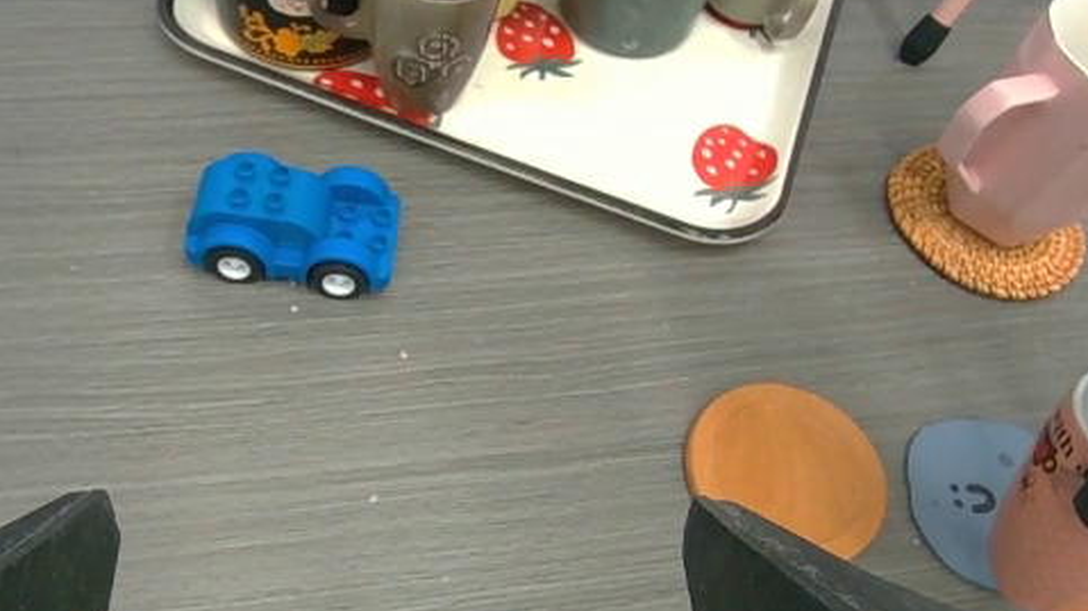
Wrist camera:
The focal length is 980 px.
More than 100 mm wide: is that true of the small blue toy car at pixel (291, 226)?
Nope.

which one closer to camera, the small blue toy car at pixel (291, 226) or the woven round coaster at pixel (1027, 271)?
The small blue toy car.

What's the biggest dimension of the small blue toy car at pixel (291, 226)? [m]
Approximately 0.092 m.

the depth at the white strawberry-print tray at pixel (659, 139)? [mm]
Approximately 532 mm.

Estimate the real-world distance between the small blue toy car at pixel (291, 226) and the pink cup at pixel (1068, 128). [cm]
Approximately 34.8 cm.

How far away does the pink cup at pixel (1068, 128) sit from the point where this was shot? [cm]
Approximately 43.2 cm.

